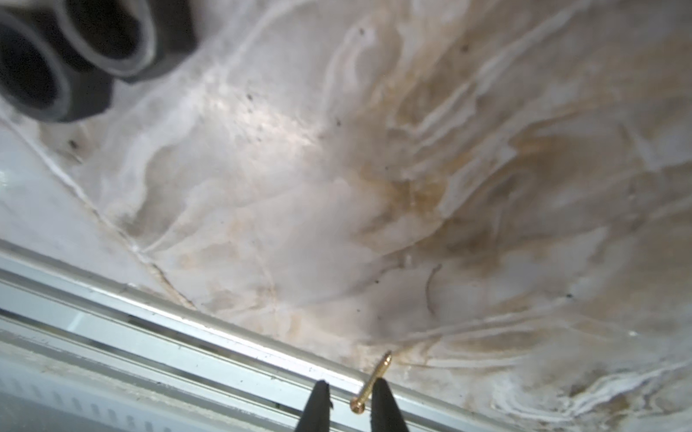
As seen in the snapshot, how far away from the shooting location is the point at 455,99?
65 millimetres

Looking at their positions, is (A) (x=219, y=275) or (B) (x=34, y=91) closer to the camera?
(B) (x=34, y=91)

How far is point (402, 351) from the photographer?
109mm

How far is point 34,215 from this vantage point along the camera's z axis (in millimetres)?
101

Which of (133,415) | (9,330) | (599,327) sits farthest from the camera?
(133,415)

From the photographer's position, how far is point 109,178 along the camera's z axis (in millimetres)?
89

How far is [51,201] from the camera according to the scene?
0.097 m

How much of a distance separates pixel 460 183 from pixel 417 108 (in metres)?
0.021

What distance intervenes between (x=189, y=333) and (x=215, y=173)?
77 millimetres

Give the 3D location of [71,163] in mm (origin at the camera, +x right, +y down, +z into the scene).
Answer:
(-81, -14, 88)

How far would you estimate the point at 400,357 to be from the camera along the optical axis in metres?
0.111

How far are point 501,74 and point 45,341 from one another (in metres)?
0.209

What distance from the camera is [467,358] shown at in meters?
0.106

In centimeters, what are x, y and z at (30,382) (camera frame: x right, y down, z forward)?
(-17.8, 8.8, 16.3)

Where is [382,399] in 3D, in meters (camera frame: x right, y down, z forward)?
(0.010, 0.049, 0.080)

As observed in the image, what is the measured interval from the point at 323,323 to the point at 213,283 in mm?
42

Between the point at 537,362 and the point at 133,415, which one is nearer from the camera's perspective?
the point at 537,362

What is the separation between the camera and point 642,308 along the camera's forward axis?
0.084 m

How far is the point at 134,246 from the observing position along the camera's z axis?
10.2 centimetres

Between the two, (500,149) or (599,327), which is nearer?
(500,149)

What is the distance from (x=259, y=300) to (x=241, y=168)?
4.8 cm

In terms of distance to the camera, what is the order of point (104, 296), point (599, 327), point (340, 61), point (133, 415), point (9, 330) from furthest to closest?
1. point (133, 415)
2. point (9, 330)
3. point (104, 296)
4. point (599, 327)
5. point (340, 61)

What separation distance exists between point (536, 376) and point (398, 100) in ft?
0.352
